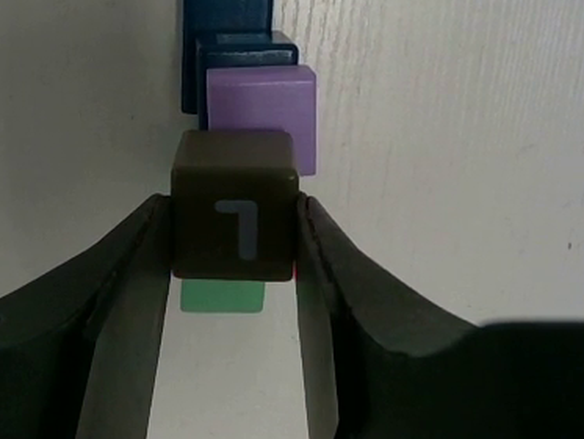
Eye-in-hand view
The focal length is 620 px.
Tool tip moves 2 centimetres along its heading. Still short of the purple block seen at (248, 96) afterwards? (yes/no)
Yes.
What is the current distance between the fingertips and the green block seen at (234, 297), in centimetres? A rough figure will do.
8 centimetres away.
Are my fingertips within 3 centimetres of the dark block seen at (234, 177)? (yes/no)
Yes.
